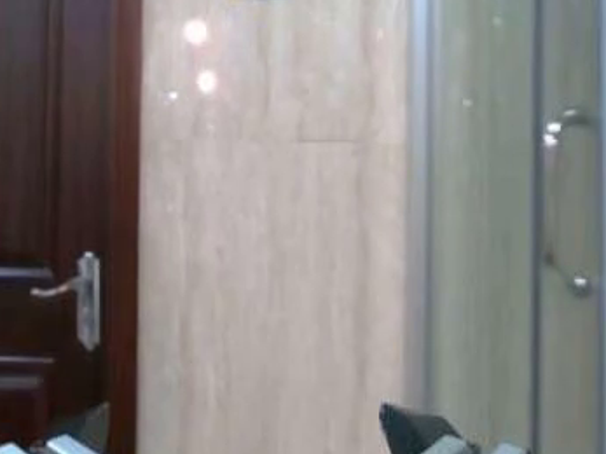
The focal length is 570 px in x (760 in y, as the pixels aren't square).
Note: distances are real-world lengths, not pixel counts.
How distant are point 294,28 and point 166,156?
0.31 meters

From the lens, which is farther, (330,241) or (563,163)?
(330,241)

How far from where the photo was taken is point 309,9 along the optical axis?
1110mm

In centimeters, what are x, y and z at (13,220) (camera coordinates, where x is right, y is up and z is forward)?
(-60.0, 1.1, 109.8)

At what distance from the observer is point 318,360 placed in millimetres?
1097

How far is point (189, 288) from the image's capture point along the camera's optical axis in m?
1.06

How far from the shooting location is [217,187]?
1.07 meters

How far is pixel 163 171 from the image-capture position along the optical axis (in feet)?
3.47

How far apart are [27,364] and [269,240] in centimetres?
53.9

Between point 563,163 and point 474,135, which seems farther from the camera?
point 474,135

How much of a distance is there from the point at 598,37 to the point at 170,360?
76.6 centimetres

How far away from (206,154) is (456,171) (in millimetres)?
464

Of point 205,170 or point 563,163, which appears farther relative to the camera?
point 205,170

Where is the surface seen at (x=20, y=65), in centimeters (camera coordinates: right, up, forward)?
(-58.6, 25.3, 110.2)

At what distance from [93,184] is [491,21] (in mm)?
767

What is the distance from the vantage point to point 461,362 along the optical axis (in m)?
1.09

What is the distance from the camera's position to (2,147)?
1096 millimetres

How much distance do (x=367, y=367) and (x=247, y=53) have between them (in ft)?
1.67

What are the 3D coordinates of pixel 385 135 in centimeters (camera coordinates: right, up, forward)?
(15.2, 13.3, 112.7)

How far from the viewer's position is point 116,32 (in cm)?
102.9

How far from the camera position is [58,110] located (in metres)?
1.11
